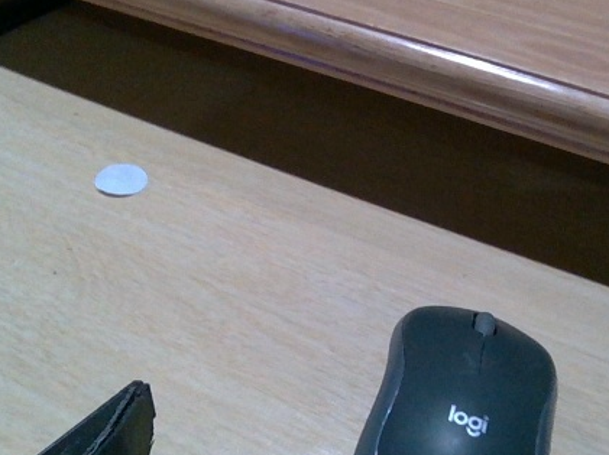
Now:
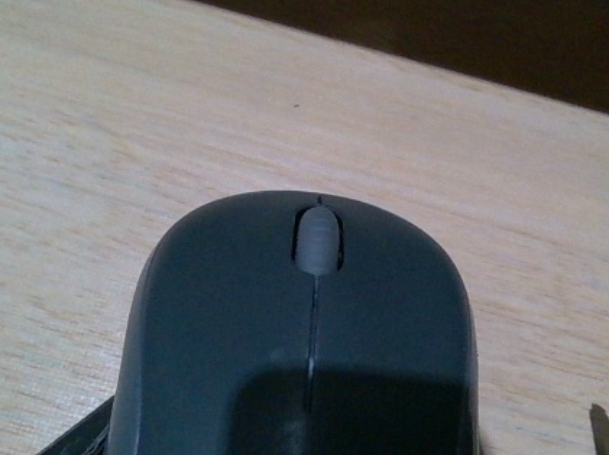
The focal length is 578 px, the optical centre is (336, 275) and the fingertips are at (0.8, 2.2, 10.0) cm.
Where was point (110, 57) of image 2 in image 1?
[367, 241]
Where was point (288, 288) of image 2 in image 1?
[471, 335]
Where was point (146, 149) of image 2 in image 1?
[385, 286]
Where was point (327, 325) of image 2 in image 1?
[488, 350]
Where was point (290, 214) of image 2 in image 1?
[469, 314]
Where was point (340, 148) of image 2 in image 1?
[487, 299]
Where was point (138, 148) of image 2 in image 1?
[380, 285]
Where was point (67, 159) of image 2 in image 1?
[345, 285]
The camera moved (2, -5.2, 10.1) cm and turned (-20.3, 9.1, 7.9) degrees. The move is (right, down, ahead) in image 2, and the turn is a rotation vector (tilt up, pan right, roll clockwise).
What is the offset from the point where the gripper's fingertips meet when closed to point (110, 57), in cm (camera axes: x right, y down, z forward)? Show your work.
Match in image 1: (367, 241)
Lens distortion: small
With the camera's turn undone = (367, 241) rotated by (20.3, -9.1, -7.9) degrees = (252, 23)
Parallax in x = 252 - 110 = 142 px
Pixels from centre = 252 - 336 = -84 px
Depth = (focal length · move right - pixels from centre · move ahead) / parallax = (578 · 2 - (-84) · 10.1) / 142 = (1156 - (-848.4)) / 142 = 2004.4 / 142 = 14.1 cm
Right of the camera = (x - centre x) · depth / focal length = (110 - 336) · 14.1 / 578 = -5.5 cm
Down from the camera = (y - centre y) · depth / focal length = (57 - 275) · 14.1 / 578 = -5.3 cm
Offset = (right, down, depth) - fingertips = (-5.5, -5.3, 14.1) - (0.8, 2.2, 10.0) = (-6.3, -7.5, 4.1) cm
Between the fingers? no
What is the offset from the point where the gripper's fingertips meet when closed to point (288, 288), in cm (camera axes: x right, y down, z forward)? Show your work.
Match in image 1: (471, 335)
Lens distortion: small
With the camera's turn undone = (471, 335) rotated by (20.3, -9.1, -7.9) degrees = (372, 115)
Parallax in y = 115 - 288 = -173 px
Pixels from centre = 115 - 275 = -160 px
Depth = (focal length · move down - pixels from centre · move ahead) / parallax = (578 · (-5.2) - (-160) · 10.1) / (-173) = (-3005.6 - (-1616)) / (-173) = -1389.6 / (-173) = 8.0 cm
Right of the camera = (x - centre x) · depth / focal length = (288 - 336) · 8.0 / 578 = -0.7 cm
Down from the camera = (y - centre y) · depth / focal length = (288 - 275) · 8.0 / 578 = 0.2 cm
Offset = (right, down, depth) - fingertips = (-0.7, 0.2, 8.0) - (0.8, 2.2, 10.0) = (-1.5, -2.0, -2.0) cm
Between the fingers? no
